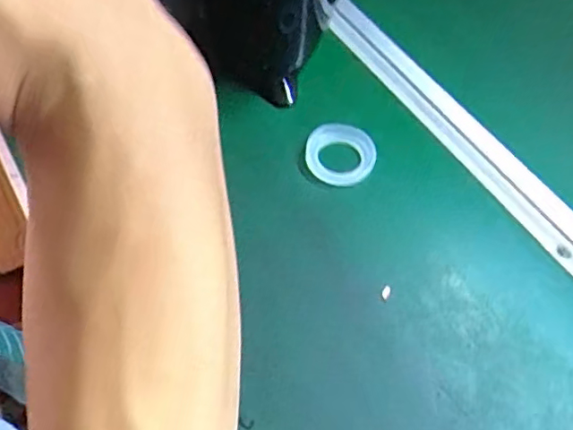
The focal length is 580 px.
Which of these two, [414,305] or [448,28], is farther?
[448,28]

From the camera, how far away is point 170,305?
0.154 meters

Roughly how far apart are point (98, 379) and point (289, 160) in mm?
353

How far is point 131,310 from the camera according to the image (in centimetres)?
14.8

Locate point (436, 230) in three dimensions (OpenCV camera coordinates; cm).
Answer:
(11.9, 1.2, 45.9)

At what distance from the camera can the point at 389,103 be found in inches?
21.18

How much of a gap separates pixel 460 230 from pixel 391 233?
57 mm

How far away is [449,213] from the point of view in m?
0.470

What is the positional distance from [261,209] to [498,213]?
19.5 cm

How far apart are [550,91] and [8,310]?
30.74 inches

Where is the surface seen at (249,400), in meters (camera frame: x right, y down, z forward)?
(-0.024, 0.121, 0.377)

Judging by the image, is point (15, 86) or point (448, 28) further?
point (448, 28)

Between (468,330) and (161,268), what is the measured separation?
31.3 cm

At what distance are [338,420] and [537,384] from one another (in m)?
0.138

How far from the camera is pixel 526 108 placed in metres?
0.893

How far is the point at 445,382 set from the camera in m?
0.391

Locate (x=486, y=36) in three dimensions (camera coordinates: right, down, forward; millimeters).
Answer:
(267, -238, 771)

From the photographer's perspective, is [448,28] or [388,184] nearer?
[388,184]

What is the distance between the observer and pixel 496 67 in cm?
82.6

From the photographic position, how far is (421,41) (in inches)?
29.86

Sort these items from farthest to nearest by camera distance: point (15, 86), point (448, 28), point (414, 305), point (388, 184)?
point (448, 28), point (388, 184), point (414, 305), point (15, 86)

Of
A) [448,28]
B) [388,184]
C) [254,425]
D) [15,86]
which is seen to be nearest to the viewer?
[15,86]

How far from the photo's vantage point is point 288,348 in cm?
39.8
